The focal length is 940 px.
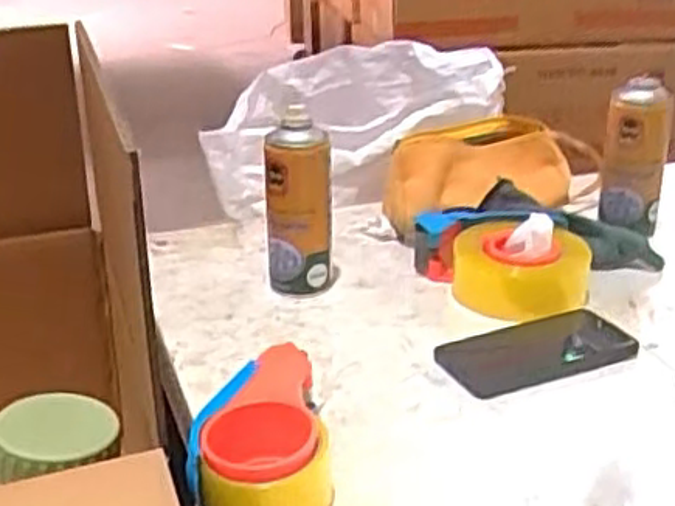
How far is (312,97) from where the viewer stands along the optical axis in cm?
135.2

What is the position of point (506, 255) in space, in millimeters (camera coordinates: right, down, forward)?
(163, 2, 909)

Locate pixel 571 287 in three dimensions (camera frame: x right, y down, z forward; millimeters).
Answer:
(222, 33, 896)

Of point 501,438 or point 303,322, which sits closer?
point 501,438

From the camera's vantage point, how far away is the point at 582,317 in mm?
867

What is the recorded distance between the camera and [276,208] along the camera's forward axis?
2.978ft

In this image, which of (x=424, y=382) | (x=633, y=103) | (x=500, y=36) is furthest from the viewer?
(x=500, y=36)

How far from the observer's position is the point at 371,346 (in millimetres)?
859

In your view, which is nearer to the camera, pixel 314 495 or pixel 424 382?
pixel 314 495

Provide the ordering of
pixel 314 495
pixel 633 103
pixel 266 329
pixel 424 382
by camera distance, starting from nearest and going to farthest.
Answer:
pixel 314 495 < pixel 424 382 < pixel 266 329 < pixel 633 103

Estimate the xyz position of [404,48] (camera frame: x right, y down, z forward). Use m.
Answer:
(0.092, -0.281, 1.298)

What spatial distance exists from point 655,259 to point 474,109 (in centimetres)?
30.2

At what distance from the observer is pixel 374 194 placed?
1.189 meters

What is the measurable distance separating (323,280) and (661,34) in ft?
5.144

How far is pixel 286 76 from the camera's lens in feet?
4.193

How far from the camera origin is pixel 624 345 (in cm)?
82.9

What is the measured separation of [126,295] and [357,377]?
0.316 metres

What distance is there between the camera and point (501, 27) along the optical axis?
7.610ft

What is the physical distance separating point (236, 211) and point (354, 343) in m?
0.343

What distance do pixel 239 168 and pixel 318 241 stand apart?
0.259 m

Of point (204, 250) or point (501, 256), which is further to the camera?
point (204, 250)

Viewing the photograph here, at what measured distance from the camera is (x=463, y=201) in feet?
3.394

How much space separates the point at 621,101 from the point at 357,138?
320 millimetres
